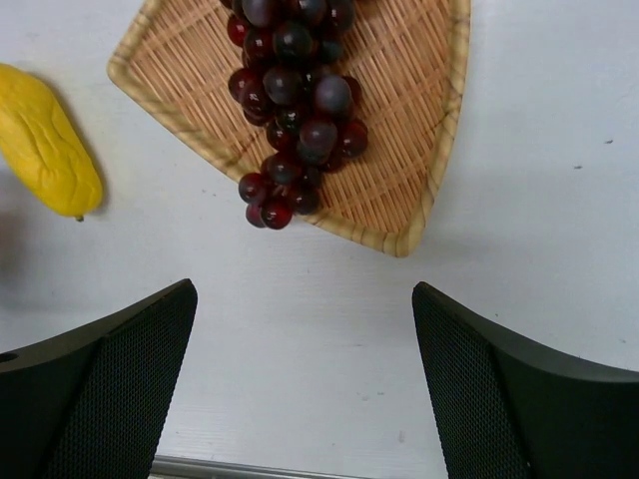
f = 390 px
[request] Along the viewing direction, how far away is the woven fruit bowl near (x=404, y=120)? No need to be exact.
[reply] 0.24 m.
[request] Of pixel (x=16, y=245) and pixel (x=366, y=244), which one is farther from the camera?
[reply] Pixel (x=16, y=245).
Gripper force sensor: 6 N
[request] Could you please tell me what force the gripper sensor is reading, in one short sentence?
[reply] The gripper force sensor is reading 6 N.
[request] How much depth separates pixel (x=320, y=88) from the banana near (x=45, y=145)? No need to be exact.
[reply] 0.09 m.
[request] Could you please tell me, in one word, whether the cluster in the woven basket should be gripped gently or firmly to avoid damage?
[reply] Gently
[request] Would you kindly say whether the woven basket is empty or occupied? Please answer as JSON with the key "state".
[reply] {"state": "occupied"}
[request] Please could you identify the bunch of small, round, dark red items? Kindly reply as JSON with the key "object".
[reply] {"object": "grapes"}
